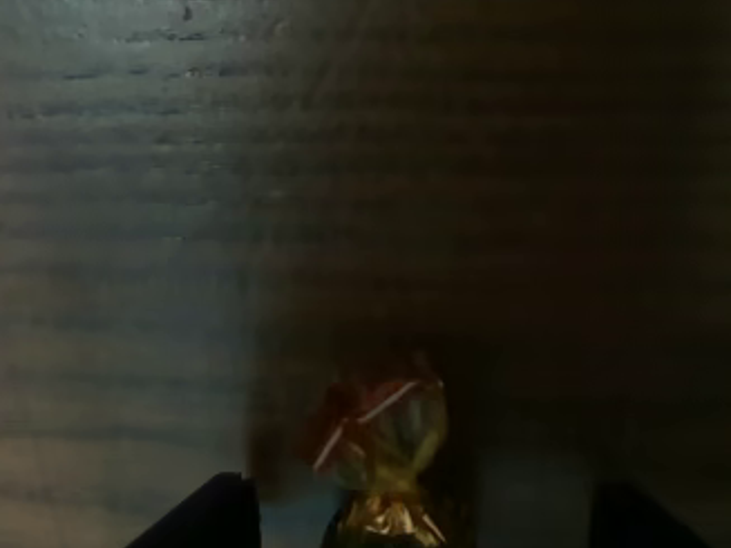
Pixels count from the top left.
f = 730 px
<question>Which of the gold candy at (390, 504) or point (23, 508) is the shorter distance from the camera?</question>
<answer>The gold candy at (390, 504) is nearer the lens.</answer>
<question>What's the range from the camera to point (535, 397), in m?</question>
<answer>Estimated at 0.099 m.</answer>
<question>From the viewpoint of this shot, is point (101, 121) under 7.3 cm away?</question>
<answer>No</answer>
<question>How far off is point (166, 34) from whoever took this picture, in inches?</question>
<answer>About 3.4 in.</answer>
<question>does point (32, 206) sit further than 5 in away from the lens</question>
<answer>No</answer>
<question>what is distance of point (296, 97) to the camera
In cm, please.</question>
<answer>Point (296, 97) sits about 8.7 cm away.</answer>
